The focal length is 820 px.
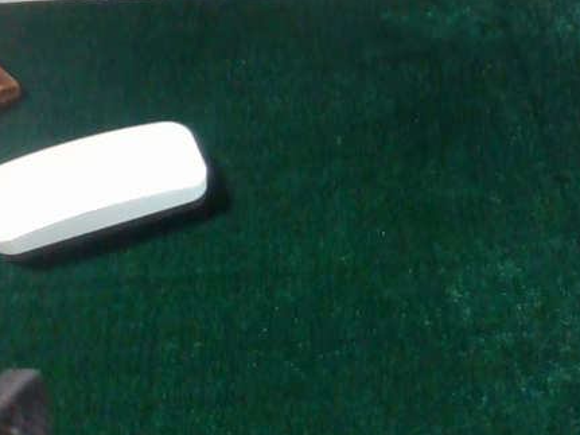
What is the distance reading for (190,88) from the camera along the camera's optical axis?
1.929 feet

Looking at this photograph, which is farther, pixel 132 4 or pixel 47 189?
pixel 132 4

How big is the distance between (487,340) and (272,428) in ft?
0.406

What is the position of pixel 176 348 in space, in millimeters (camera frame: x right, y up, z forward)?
(-60, -70, 445)

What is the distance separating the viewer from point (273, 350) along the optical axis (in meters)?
0.440

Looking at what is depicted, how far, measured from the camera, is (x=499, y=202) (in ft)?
1.642

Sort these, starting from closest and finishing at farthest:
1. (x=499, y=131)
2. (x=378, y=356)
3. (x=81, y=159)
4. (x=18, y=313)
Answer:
(x=378, y=356)
(x=18, y=313)
(x=81, y=159)
(x=499, y=131)

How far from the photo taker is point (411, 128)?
1.802ft

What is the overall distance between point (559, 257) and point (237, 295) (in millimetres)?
187

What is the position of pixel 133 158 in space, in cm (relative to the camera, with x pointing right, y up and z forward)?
(-9.4, 3.6, 50.2)

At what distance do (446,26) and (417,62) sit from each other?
0.050m

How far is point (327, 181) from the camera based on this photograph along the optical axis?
0.520 meters

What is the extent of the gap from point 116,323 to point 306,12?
0.999ft

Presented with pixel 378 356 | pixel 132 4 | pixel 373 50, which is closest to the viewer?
pixel 378 356

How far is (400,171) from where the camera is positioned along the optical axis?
522mm

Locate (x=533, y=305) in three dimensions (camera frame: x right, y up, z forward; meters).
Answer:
(0.135, -0.049, 0.449)

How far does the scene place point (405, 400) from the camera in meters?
0.416

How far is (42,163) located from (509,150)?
11.53 inches

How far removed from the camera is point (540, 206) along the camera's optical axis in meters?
0.496

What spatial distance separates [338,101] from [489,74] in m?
0.112

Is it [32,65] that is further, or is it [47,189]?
[32,65]

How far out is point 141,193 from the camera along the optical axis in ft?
1.597

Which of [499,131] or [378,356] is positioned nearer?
[378,356]
